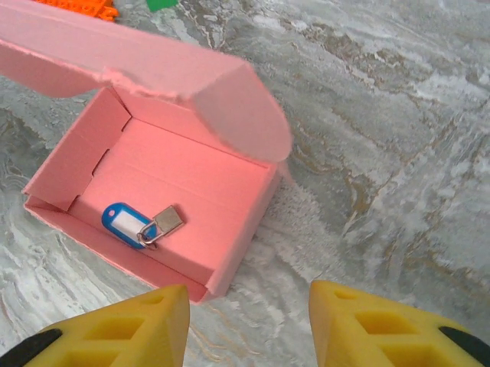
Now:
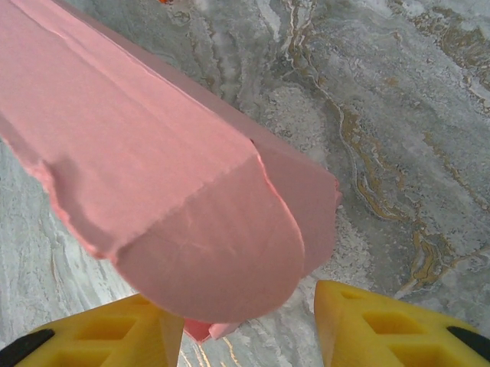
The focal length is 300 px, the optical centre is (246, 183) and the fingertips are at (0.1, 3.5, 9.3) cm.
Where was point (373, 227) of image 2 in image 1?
[314, 182]
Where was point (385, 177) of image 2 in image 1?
[313, 143]
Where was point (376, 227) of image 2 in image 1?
[316, 181]
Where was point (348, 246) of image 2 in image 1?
[300, 201]
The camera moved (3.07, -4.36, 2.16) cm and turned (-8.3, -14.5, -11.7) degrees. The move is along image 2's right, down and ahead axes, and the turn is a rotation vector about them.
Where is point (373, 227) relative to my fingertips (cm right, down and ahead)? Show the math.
Same point in image 1: (314, 182)
Lens distortion: small
Without the rotation = (314, 182) rotated by (8.3, 14.5, 11.7) degrees = (404, 160)
Shift in y = 160 - 227 = -67 px
Pixels from centre = 160 - 183 = -23 px
Depth = (focal length * move down - pixels from centre * move ahead) / shift = (300 * (-4.36) - (-23) * 2.16) / (-67) = (-1308 - (-49.68)) / (-67) = -1258.32 / (-67) = 18.8 cm
Right of the camera = (x - centre x) * depth / focal length = (373 - 246) * 18.8 / 300 = 8.0 cm
Down from the camera = (y - centre y) * depth / focal length = (227 - 183) * 18.8 / 300 = 2.8 cm
Offset = (right, down, depth) - fingertips = (8.0, 2.8, 18.8) - (0.1, 3.5, 9.3) = (7.9, -0.7, 9.5) cm
Between the fingers? no
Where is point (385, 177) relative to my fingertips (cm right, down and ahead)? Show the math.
Same point in image 1: (313, 143)
Lens distortion: small
Without the rotation = (313, 143) rotated by (8.3, 14.5, 11.7) degrees = (415, 116)
Shift in y = 116 - 177 = -61 px
Pixels from centre = 116 - 183 = -67 px
Depth = (focal length * move down - pixels from centre * move ahead) / shift = (300 * (-4.36) - (-67) * 2.16) / (-61) = (-1308 - (-144.72)) / (-61) = -1163.28 / (-61) = 19.1 cm
Right of the camera = (x - centre x) * depth / focal length = (385 - 246) * 19.1 / 300 = 8.8 cm
Down from the camera = (y - centre y) * depth / focal length = (177 - 183) * 19.1 / 300 = -0.4 cm
Offset = (right, down, depth) - fingertips = (8.8, -0.4, 19.1) - (0.1, 3.5, 9.3) = (8.7, -3.9, 9.8) cm
Between the fingers? no
